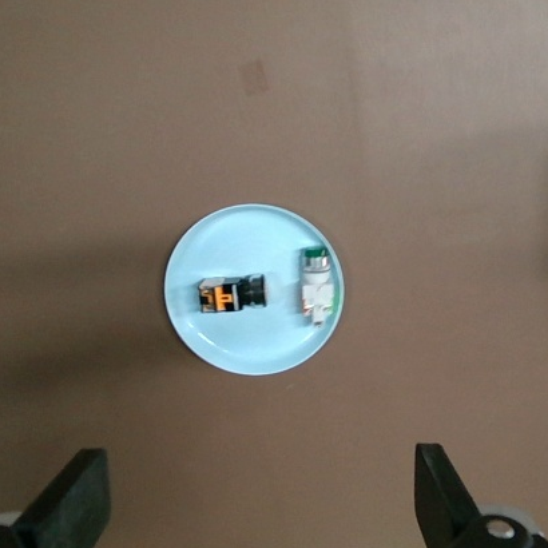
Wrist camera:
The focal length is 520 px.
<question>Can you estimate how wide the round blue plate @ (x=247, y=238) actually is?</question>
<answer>18.6 centimetres</answer>
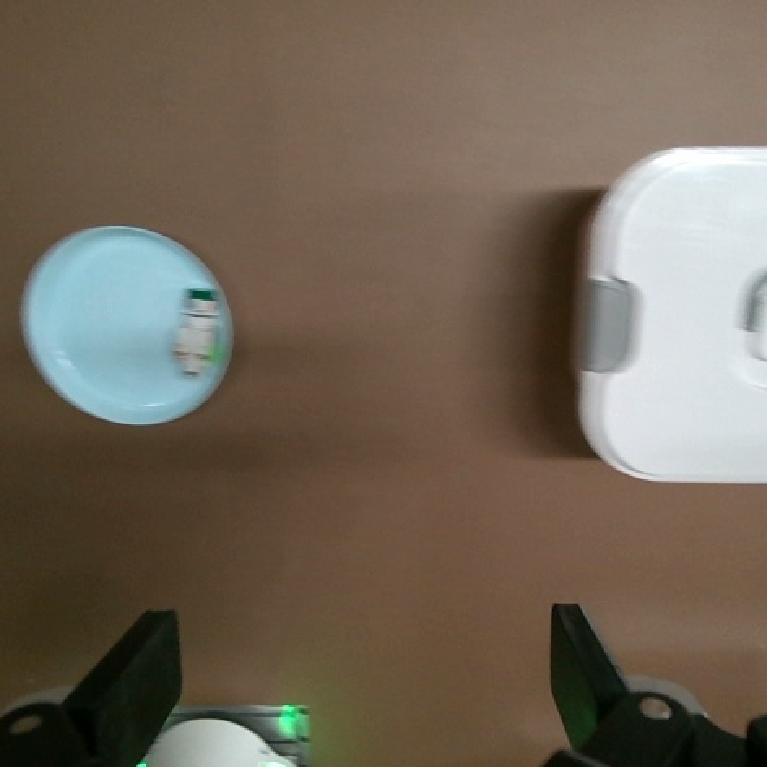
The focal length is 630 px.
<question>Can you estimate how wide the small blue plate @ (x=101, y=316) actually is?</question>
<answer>19.1 centimetres</answer>
